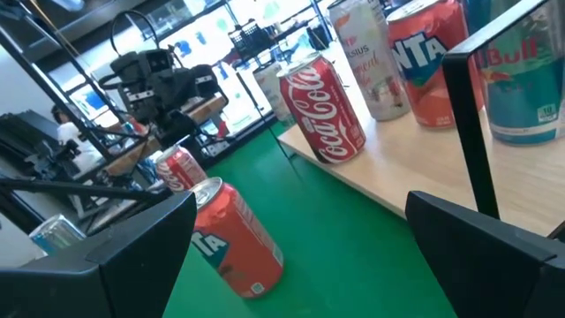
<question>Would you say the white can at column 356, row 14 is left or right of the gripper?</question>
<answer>Right.</answer>
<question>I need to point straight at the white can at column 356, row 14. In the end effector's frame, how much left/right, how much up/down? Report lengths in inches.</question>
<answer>Move the gripper 2.8 in right and 3.7 in up.</answer>
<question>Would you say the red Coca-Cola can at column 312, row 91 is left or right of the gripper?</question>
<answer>Right.</answer>
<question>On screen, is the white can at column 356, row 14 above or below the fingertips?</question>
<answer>In the image, the white can at column 356, row 14 is above the fingertips.</answer>
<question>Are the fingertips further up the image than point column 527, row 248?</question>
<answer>Yes.</answer>
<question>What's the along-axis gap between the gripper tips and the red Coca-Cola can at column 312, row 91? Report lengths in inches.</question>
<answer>About 8.2 in.</answer>
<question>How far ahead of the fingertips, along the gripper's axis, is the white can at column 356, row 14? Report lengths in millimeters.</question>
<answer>Around 242 mm forward.</answer>
